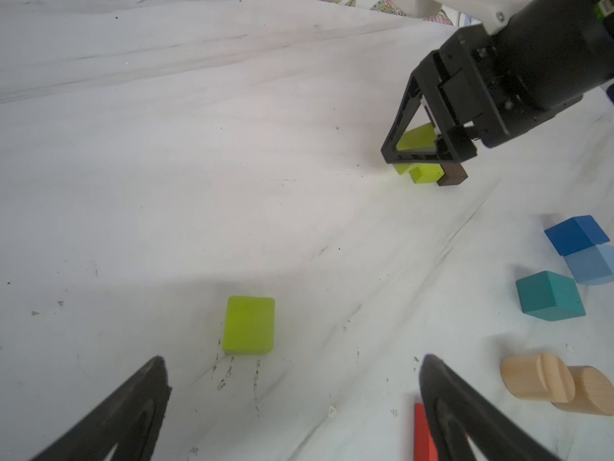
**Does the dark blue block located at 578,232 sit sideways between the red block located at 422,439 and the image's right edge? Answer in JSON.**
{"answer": "yes"}

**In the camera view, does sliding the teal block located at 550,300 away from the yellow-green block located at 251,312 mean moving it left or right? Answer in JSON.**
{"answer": "right"}

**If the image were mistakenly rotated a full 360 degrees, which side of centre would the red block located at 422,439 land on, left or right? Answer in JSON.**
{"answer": "right"}

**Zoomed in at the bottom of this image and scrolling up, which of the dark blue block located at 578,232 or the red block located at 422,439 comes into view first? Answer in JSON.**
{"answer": "the red block"}

